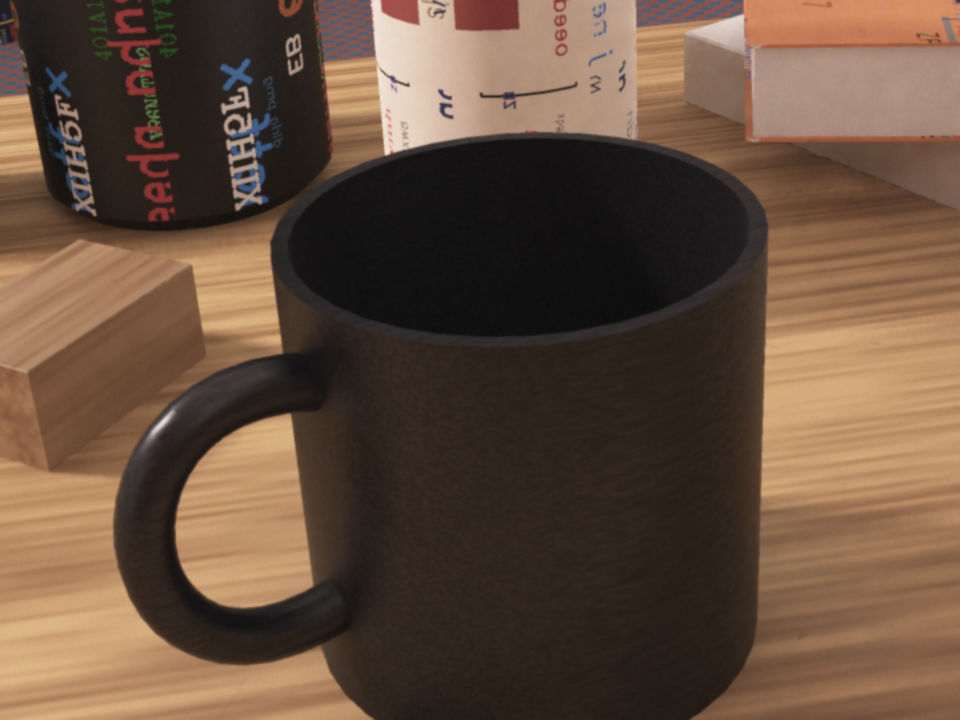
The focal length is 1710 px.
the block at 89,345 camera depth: 390 mm
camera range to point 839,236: 469 mm
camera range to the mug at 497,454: 265 mm
